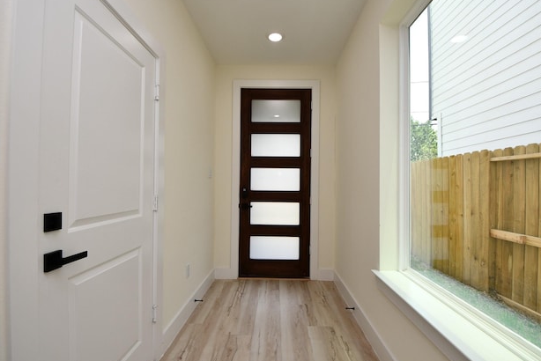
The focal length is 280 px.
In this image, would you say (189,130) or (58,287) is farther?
(189,130)

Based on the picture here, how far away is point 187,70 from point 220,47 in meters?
0.86

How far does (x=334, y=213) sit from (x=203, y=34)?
8.04 ft

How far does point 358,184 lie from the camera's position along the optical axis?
2.43 m

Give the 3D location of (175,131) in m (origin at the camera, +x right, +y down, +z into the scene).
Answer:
(-0.72, -0.37, 2.13)

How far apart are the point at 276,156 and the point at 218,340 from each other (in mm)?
2131

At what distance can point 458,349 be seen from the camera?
3.35 ft

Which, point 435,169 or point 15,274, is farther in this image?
point 435,169

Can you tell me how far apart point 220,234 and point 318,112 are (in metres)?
1.95

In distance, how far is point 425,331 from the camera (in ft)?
4.19

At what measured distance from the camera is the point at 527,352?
38.1 inches

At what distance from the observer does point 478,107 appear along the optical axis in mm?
1217

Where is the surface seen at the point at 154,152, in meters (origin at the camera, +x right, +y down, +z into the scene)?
(-0.74, -0.18, 1.79)

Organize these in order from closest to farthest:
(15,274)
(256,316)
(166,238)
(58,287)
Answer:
(15,274)
(58,287)
(166,238)
(256,316)

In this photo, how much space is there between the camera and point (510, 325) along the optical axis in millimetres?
1053

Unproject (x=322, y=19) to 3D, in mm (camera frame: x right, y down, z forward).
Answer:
(476, -1458, 2539)

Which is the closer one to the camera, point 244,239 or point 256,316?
point 256,316

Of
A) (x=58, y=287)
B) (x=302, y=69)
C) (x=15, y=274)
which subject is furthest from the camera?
(x=302, y=69)

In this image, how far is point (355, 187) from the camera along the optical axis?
2516 mm

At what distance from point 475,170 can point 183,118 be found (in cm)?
200

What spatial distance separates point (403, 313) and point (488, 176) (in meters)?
0.86

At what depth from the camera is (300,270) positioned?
11.4 feet

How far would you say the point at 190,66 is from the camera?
250 cm
